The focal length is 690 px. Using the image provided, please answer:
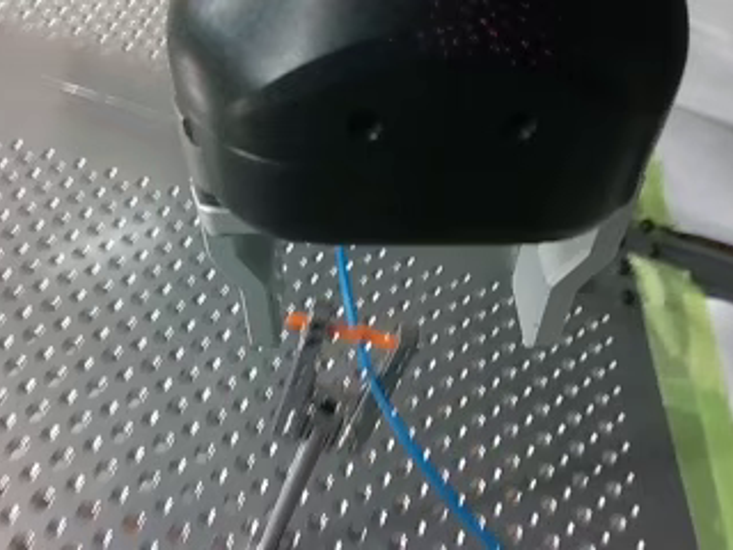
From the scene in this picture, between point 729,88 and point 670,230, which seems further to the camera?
point 729,88

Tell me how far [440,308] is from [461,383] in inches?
2.22

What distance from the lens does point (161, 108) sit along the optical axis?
0.498 m

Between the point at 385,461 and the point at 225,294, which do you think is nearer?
the point at 385,461

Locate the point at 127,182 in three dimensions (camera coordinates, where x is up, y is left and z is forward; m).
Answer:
(0.059, 0.152, 0.441)

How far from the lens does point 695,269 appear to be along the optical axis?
0.554m

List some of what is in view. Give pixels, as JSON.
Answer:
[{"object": "orange-tabbed fork clip", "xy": [376, 338]}, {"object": "blue cable", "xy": [379, 397]}]

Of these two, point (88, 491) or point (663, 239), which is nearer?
point (88, 491)

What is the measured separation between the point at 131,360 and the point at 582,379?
0.269 m

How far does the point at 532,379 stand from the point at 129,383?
0.233 m

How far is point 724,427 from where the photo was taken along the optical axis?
43.9 cm

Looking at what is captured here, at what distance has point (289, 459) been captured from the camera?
0.343 metres

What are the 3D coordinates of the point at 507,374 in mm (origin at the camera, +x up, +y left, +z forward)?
(-61, -86, 424)

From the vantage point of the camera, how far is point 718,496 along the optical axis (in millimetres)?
402

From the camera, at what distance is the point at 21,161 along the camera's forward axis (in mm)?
432

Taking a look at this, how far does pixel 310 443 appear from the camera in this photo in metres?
0.237

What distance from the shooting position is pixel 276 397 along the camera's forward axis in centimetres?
36.5

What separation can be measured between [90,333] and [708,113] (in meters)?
0.652
